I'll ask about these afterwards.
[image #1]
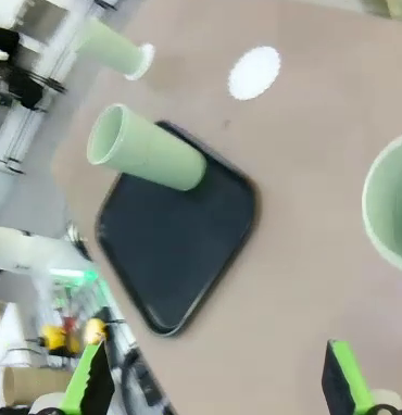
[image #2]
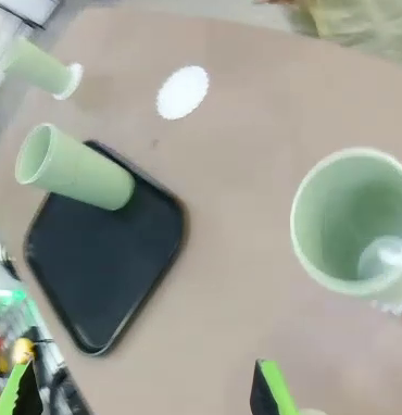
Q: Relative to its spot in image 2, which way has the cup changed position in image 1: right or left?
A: right
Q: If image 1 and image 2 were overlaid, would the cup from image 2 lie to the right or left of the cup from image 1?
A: left
